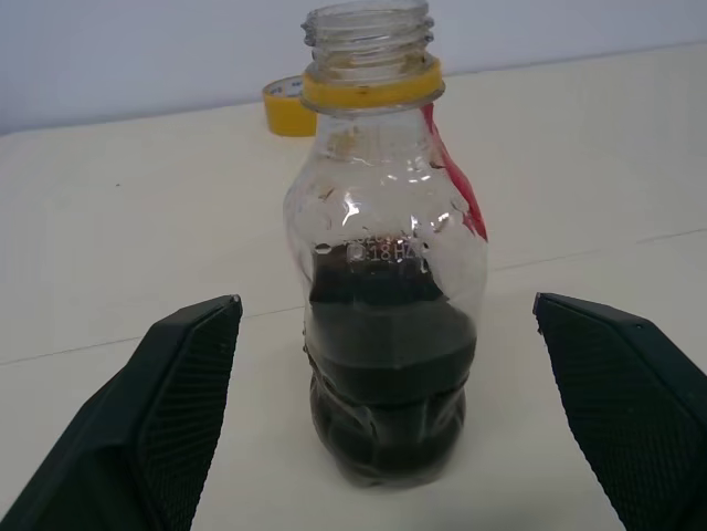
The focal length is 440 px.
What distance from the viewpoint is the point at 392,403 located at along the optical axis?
0.418 feet

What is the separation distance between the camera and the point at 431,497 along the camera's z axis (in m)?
0.149

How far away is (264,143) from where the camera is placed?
1.385ft

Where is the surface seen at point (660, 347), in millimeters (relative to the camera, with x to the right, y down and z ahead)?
(49, 13, 69)

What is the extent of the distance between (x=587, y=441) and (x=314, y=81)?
0.094 metres

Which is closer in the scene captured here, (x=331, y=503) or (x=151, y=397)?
(x=151, y=397)

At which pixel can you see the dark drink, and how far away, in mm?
[392,366], 120 mm

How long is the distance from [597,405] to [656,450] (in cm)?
1.4

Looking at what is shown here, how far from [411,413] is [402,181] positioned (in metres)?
0.069

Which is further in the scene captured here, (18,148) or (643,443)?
(18,148)

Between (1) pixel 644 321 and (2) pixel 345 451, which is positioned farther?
(2) pixel 345 451

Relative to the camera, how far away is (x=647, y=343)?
70mm

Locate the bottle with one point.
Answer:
[387, 221]

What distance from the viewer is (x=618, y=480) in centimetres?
7.2

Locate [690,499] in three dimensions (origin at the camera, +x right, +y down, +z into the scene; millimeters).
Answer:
(46, 32, 59)

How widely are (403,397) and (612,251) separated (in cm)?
19.7

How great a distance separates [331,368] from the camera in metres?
0.128

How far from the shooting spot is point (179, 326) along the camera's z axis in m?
0.076

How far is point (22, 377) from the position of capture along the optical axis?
20.6cm
